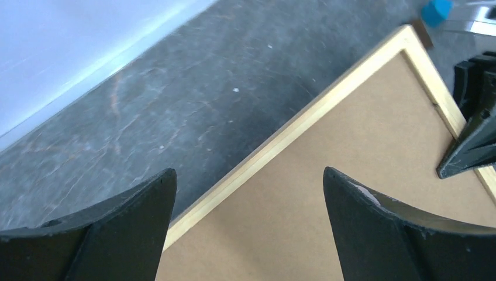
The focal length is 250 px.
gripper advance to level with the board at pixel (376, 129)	9.8 centimetres
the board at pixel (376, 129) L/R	right
